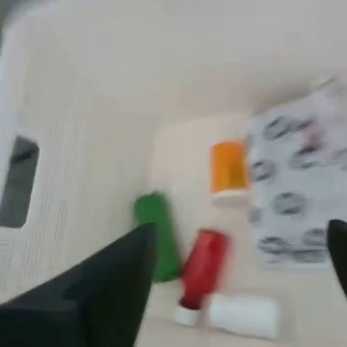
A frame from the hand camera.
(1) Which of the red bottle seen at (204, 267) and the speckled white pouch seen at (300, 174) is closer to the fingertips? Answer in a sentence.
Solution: The speckled white pouch, it's closer.
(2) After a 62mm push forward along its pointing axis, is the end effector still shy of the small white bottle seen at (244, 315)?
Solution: Yep.
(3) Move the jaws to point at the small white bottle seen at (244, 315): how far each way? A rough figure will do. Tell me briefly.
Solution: Roughly 23mm to the right and 182mm down.
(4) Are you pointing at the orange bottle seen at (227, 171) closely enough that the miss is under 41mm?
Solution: Nope.
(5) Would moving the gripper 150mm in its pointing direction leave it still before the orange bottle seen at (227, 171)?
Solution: Yep.
